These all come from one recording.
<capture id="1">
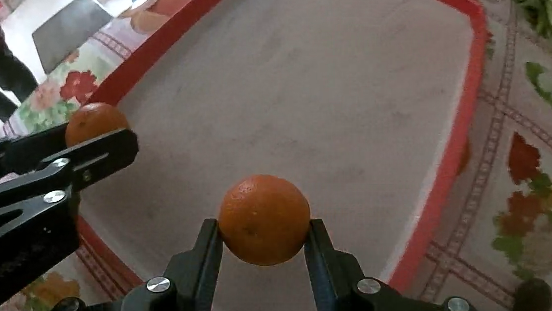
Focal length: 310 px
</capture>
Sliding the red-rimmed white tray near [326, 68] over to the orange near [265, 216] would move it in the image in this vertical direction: down.
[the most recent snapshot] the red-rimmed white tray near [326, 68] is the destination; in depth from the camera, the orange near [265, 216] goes farther
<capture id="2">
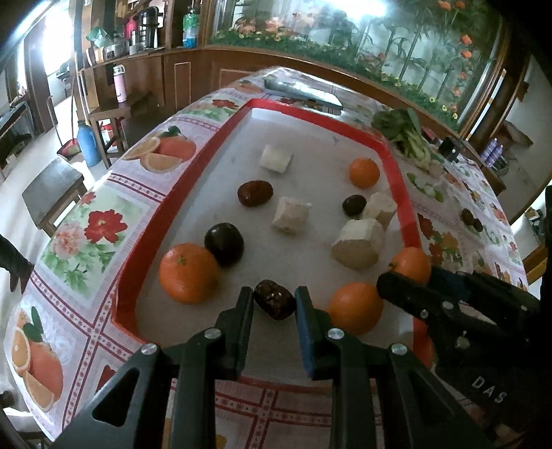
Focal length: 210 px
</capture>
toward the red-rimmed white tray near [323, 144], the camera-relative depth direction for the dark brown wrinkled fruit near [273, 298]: farther
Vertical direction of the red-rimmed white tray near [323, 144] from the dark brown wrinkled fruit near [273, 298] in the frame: up
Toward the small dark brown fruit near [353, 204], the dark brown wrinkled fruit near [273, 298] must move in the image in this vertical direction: up.
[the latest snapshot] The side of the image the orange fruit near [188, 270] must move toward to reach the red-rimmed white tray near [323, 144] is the right.
